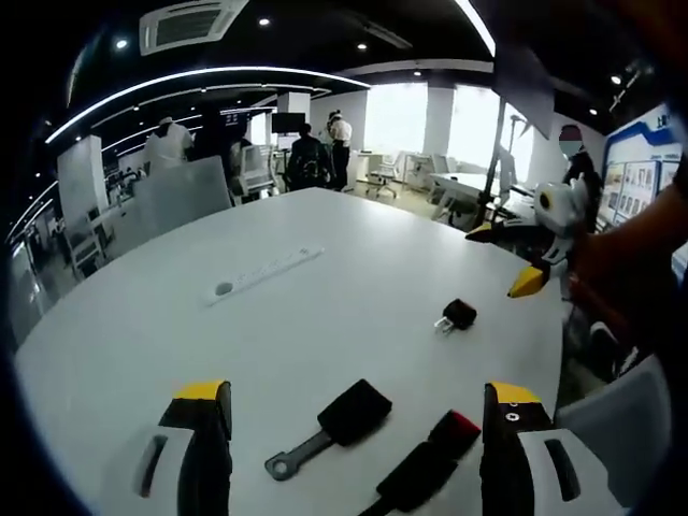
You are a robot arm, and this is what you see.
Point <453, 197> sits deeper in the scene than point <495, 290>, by 1.467 m.
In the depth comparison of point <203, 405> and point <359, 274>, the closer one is point <203, 405>.
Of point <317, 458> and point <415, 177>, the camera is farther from point <415, 177>.
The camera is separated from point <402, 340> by 0.330 m.
